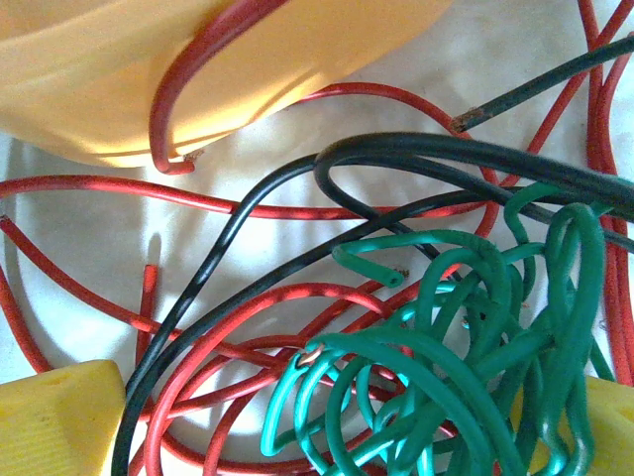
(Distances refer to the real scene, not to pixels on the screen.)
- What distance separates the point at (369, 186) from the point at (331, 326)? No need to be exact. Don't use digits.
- forty-one millimetres
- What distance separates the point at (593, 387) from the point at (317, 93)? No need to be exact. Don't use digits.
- ninety-seven millimetres
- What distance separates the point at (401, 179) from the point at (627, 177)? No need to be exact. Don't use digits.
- sixty-eight millimetres
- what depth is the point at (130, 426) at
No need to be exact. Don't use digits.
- ninety-three millimetres
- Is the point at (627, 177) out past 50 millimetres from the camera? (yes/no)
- yes
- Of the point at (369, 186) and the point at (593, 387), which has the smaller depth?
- the point at (593, 387)
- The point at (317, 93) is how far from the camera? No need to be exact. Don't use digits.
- one hundred twelve millimetres
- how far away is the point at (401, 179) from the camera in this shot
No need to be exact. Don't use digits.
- one hundred thirteen millimetres
